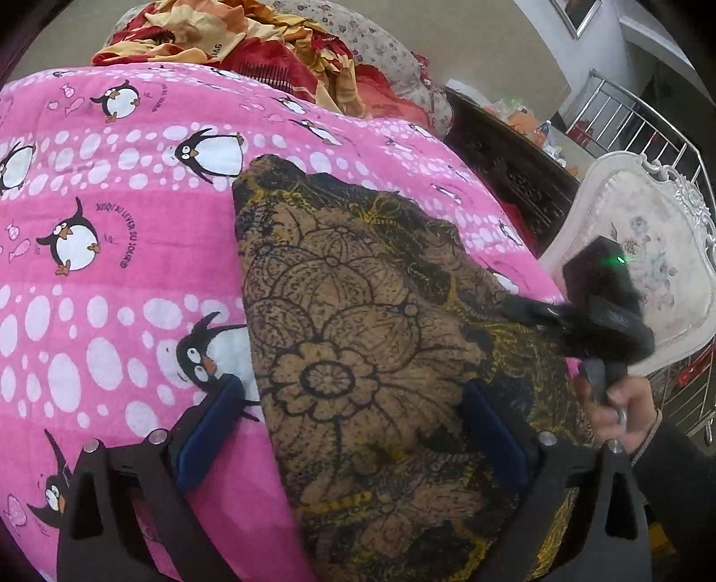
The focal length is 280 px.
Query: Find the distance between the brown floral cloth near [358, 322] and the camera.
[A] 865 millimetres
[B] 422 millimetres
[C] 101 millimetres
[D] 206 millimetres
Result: [C] 101 millimetres
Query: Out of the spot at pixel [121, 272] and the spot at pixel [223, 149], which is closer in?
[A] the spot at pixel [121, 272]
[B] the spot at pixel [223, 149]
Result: [A] the spot at pixel [121, 272]
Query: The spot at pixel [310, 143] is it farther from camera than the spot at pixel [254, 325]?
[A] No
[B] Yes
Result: [B] Yes
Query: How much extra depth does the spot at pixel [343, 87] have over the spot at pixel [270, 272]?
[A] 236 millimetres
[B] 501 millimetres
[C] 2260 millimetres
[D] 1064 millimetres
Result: [B] 501 millimetres
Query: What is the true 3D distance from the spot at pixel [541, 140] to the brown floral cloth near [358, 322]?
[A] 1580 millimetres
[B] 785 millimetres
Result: [A] 1580 millimetres
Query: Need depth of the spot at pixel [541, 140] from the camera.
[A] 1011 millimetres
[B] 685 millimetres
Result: [A] 1011 millimetres
